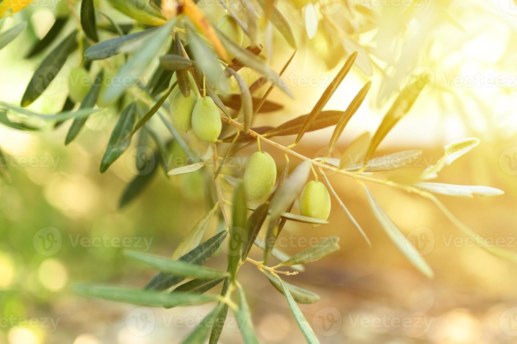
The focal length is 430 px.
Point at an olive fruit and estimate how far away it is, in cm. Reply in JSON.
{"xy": [259, 175], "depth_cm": 21.9}
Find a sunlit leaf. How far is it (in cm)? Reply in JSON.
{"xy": [399, 237], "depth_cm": 18.8}
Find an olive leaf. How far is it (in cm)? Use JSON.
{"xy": [139, 295], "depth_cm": 16.7}
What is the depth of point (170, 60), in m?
0.191
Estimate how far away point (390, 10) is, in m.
0.259
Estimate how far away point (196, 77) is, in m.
0.216
